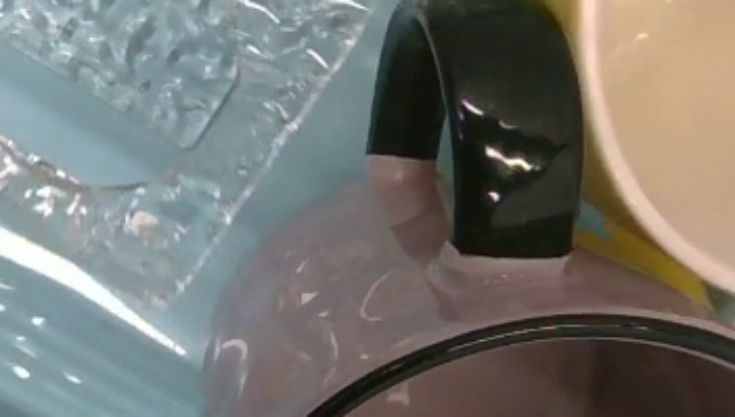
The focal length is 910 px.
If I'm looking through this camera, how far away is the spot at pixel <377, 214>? approximately 5.3 inches
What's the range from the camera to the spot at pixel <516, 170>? approximately 4.1 inches
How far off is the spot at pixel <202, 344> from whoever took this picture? approximately 8.6 inches
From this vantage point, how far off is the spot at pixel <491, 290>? approximately 4.1 inches
